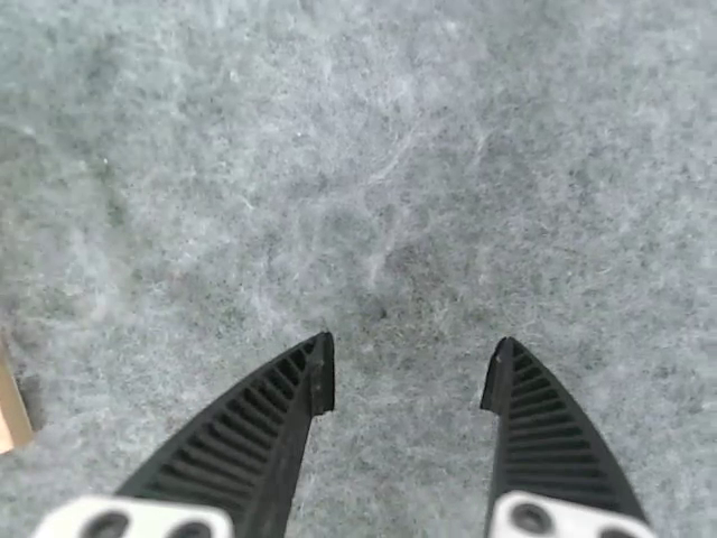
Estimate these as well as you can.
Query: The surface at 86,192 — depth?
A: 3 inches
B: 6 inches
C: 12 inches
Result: B
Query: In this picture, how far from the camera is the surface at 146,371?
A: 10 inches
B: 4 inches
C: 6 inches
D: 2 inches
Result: C
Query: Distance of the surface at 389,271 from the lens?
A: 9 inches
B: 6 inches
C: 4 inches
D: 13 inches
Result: B
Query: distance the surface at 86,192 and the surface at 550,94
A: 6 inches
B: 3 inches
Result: A
